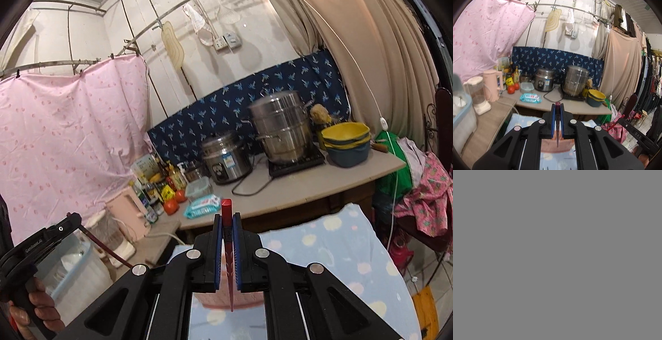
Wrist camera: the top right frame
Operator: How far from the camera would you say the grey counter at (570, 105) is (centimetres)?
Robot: The grey counter at (570, 105) sits about 78.8 centimetres away.
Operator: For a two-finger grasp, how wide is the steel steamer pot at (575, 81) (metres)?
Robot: It's about 0.270 metres across.
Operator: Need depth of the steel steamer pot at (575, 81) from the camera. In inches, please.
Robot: The camera is 32.8 inches from the steel steamer pot at (575, 81).
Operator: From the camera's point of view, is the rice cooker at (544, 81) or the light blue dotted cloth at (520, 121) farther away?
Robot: The rice cooker is further away.
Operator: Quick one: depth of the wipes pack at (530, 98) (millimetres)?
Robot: 694 millimetres.
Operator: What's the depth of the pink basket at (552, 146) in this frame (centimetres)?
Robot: The pink basket at (552, 146) sits about 29.1 centimetres away.
